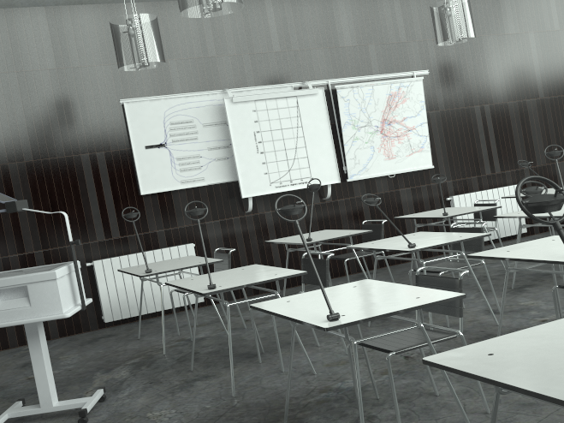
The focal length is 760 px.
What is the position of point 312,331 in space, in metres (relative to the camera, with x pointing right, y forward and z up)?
(0.22, 5.54, -0.87)

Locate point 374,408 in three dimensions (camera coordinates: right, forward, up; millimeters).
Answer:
(487, 4016, -1038)

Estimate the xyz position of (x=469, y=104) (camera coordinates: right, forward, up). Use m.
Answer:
(2.36, 9.51, 1.35)

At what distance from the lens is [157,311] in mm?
7796

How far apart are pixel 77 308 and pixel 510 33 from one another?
24.0 feet

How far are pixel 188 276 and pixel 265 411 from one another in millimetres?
3807

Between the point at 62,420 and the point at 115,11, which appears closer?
the point at 62,420

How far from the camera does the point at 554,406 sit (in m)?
3.65

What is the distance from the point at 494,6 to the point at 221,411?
7.27 meters

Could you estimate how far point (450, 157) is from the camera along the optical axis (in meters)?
9.36

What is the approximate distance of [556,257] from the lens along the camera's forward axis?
3.92 m

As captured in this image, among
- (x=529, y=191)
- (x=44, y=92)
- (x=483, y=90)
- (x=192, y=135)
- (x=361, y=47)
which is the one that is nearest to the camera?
(x=529, y=191)

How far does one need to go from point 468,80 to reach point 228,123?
338cm

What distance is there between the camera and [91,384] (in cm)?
544

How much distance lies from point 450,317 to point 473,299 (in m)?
0.63

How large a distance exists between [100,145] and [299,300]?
4477 mm

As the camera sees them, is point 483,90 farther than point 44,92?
Yes

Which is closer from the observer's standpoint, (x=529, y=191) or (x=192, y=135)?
(x=529, y=191)

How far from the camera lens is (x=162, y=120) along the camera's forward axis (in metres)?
7.88

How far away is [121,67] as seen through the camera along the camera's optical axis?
5.67m

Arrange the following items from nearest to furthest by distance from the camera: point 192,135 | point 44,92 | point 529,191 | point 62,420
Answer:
1. point 529,191
2. point 62,420
3. point 44,92
4. point 192,135

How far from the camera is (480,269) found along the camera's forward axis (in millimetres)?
7839

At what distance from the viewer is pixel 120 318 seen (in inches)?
301
